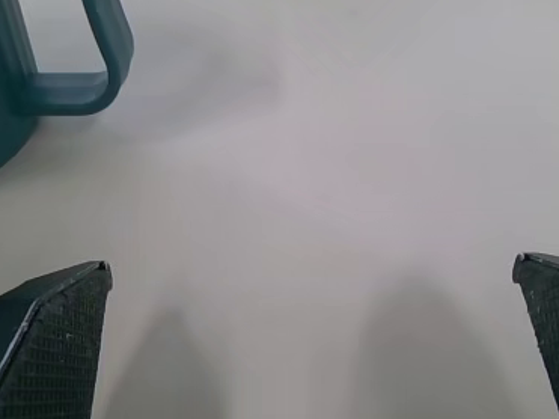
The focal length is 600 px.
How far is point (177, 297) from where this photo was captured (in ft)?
0.408

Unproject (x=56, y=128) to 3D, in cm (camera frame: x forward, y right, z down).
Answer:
(16.4, -6.2, -2.2)

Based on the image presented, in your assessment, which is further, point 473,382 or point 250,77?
point 250,77

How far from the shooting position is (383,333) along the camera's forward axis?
12.0 centimetres

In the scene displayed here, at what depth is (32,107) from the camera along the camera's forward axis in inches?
5.86

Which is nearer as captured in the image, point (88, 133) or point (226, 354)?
point (226, 354)

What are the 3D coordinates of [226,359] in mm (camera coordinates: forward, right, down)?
(115, -10, 29)

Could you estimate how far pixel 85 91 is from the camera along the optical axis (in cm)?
14.8

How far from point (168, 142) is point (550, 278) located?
4.06 inches

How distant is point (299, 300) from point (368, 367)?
2.0cm

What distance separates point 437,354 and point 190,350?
0.159ft

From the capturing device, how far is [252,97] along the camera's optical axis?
0.174 metres

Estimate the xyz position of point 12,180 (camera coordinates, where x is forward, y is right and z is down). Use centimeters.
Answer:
(15.1, -6.9, -0.8)

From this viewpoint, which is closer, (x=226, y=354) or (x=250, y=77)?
(x=226, y=354)

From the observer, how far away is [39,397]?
0.219 feet

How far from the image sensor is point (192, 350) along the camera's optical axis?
0.115m

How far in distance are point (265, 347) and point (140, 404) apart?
0.087 ft

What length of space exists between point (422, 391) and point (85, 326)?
6.3cm

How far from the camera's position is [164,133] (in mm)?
163

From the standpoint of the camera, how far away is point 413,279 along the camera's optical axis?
0.128 meters
